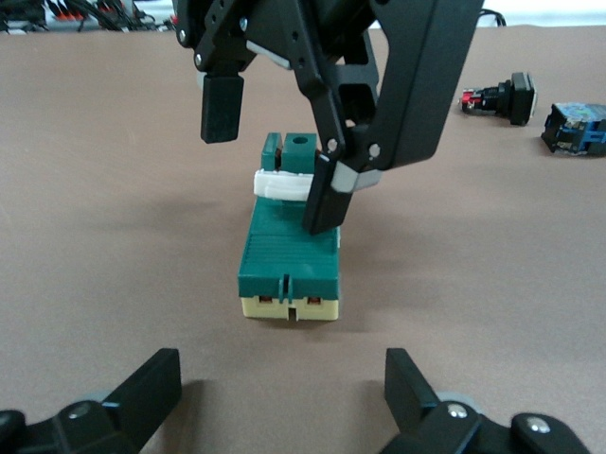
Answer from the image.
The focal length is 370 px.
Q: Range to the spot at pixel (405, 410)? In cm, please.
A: About 12.4 cm.
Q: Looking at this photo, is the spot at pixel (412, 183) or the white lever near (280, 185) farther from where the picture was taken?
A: The spot at pixel (412, 183).
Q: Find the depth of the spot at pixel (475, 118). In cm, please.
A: About 34.9 cm.
